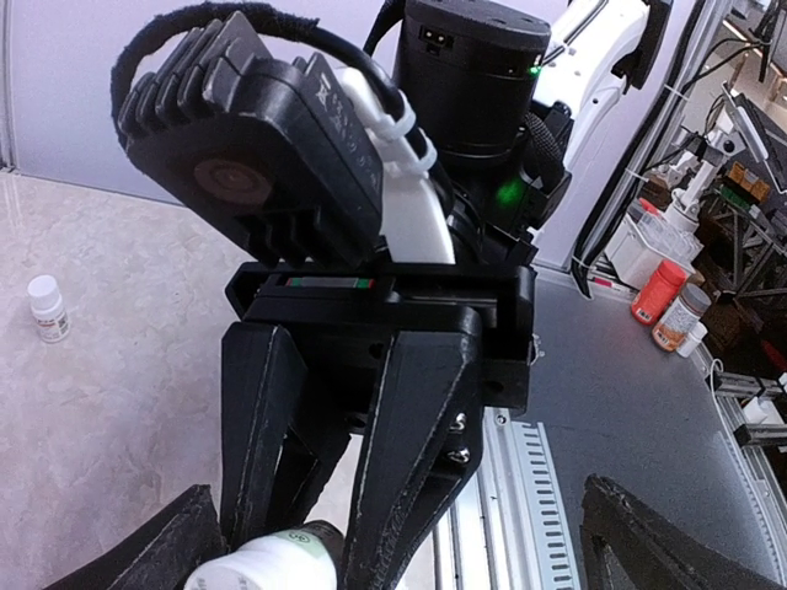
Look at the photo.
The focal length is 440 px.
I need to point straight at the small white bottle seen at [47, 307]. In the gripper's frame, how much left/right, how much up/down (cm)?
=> Left: 30.3 cm; down: 5.2 cm
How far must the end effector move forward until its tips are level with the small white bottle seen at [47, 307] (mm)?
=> 199 mm
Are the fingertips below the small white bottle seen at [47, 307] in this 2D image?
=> Yes
